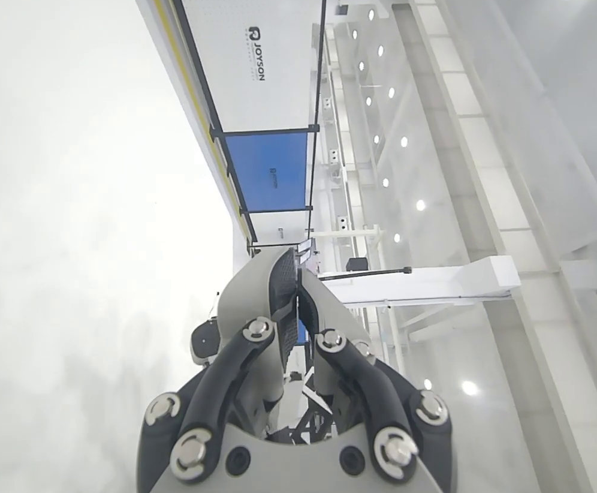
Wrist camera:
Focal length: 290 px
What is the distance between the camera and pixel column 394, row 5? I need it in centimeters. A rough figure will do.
559 centimeters
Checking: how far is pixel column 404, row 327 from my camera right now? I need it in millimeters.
5079 millimeters
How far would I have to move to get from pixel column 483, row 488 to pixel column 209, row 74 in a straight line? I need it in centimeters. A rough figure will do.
548 centimeters
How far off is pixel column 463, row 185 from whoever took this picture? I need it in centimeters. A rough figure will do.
417 centimeters
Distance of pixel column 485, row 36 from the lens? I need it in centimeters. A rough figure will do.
409 centimeters
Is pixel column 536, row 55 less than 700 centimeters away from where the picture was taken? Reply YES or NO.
YES
